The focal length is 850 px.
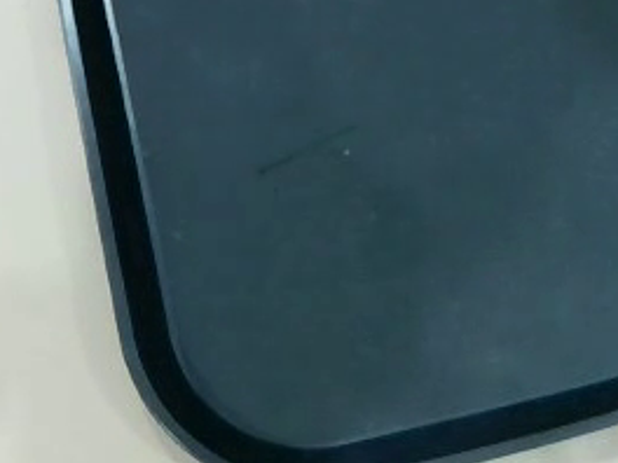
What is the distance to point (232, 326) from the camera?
0.263 m

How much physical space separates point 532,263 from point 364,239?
0.057m

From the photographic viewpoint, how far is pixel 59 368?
10.20 inches

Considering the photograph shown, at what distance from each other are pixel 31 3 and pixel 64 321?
0.116 m

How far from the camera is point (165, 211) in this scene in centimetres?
26.9

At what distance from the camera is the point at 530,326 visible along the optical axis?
0.885ft

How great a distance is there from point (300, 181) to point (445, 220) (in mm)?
49

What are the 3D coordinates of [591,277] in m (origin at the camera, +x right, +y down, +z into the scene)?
(0.095, 0.014, 0.275)

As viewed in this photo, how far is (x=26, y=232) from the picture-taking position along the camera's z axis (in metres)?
0.268

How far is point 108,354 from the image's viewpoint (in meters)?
0.261

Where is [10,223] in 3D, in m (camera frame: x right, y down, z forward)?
(-0.098, -0.003, 0.268)

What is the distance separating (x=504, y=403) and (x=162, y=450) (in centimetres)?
11.0

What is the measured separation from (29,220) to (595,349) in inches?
7.57

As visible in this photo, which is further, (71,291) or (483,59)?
(483,59)

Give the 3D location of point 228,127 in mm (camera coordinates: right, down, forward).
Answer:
(-26, -34, 277)

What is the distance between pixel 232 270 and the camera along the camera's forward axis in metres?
0.267

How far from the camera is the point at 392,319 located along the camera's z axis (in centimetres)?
26.7

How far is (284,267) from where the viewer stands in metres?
0.268

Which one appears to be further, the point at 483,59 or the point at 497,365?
the point at 483,59

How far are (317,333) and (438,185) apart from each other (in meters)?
0.063
